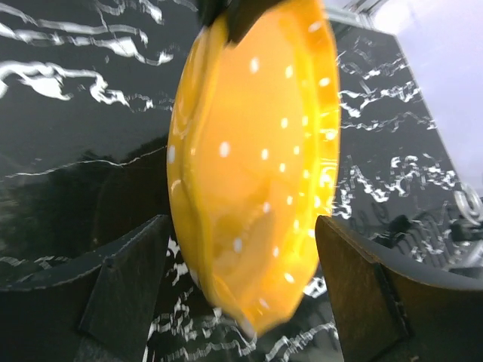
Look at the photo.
How far is the orange plate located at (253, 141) beyond where the jaws currently end, along the gripper axis? Measure in cm. Answer: 3.3 centimeters
